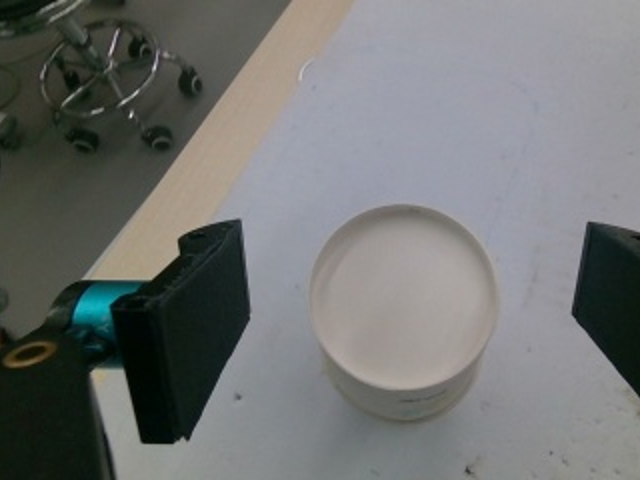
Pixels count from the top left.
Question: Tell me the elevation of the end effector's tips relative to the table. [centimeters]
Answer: Roughly 19.0 centimetres

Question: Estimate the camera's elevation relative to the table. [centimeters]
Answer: Roughly 29.6 centimetres

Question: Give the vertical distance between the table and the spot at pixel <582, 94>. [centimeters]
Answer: Roughly 0.0 centimetres

